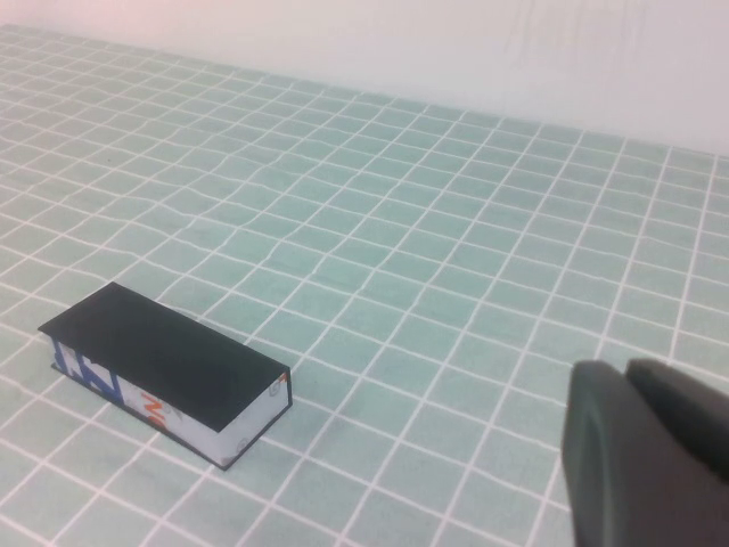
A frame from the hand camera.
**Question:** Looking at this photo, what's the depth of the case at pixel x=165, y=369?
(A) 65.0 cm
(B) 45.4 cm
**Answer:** (B) 45.4 cm

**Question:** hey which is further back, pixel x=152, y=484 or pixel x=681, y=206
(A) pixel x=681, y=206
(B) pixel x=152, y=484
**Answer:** (A) pixel x=681, y=206

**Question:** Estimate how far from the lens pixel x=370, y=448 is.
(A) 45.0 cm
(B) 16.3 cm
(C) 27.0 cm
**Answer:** (A) 45.0 cm

